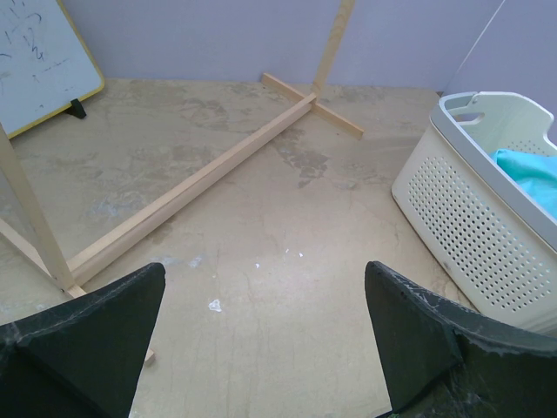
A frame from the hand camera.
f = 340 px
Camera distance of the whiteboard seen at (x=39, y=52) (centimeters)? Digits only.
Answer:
52.8
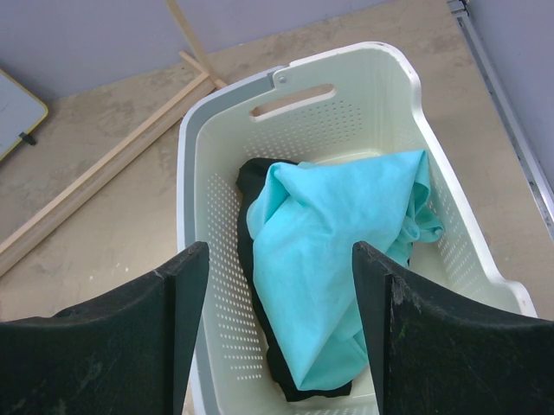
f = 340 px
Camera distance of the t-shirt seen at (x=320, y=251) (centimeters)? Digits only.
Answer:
32.8
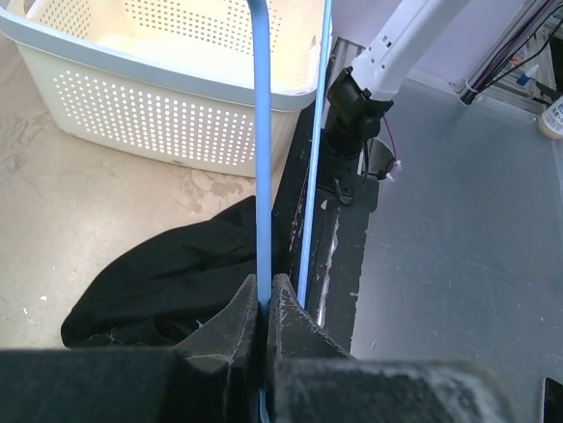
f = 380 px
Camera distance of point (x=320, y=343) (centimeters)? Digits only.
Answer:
8.1
